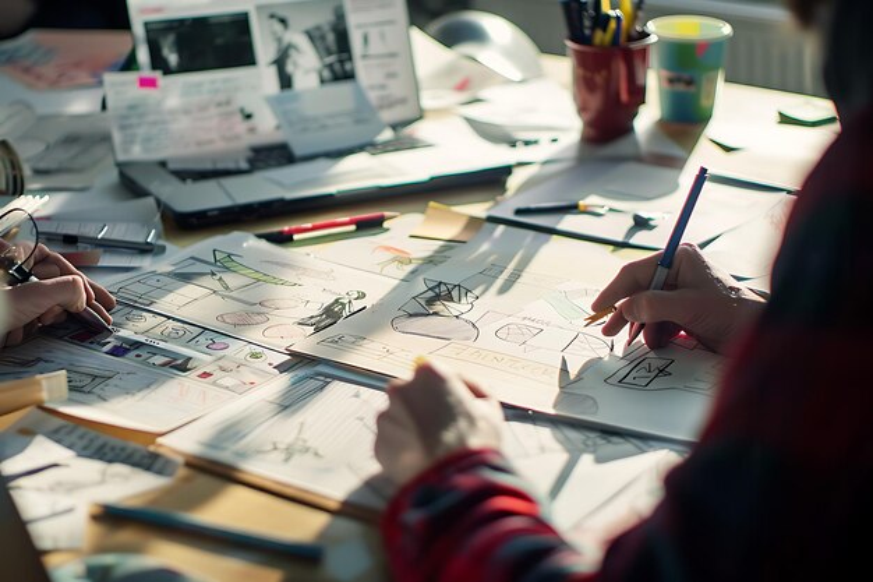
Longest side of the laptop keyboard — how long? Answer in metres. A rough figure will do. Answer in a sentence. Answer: It comes to about 0.3 m.
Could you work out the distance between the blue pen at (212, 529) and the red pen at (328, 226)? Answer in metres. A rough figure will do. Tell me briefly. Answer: ~0.5 m
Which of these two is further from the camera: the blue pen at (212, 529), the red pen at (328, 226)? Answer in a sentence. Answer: I'd go with the red pen.
